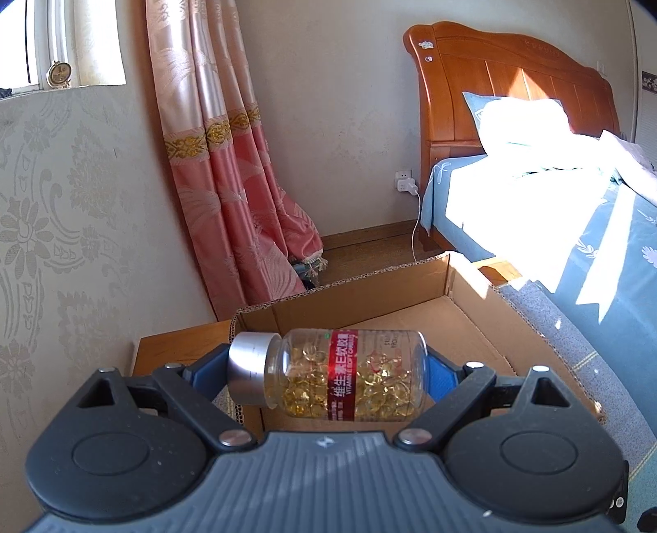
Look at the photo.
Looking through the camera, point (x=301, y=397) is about 11.9 centimeters away.
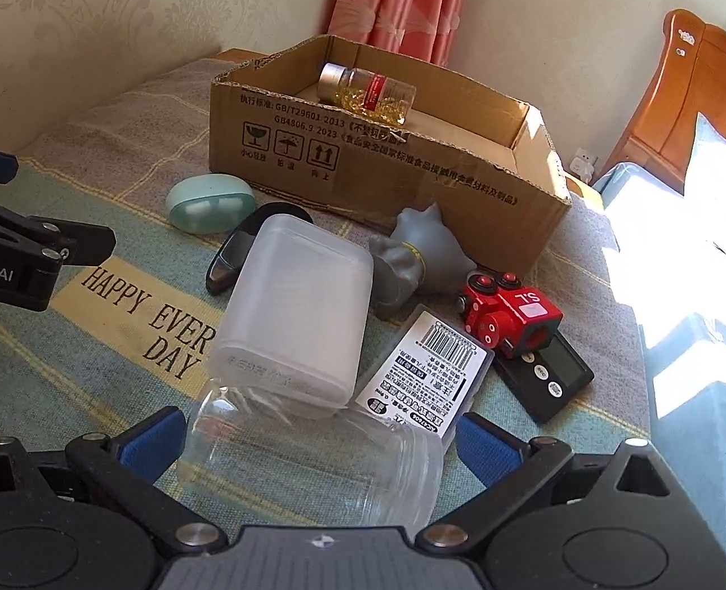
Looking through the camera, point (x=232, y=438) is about 17.6 centimeters away.
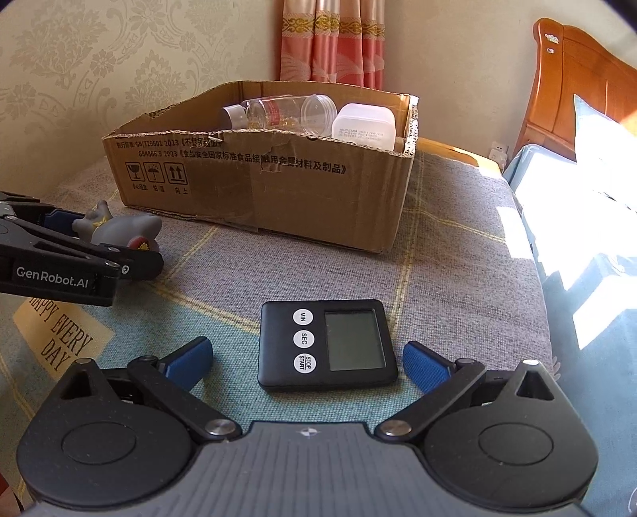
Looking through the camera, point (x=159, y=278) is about 19.1 centimeters away.
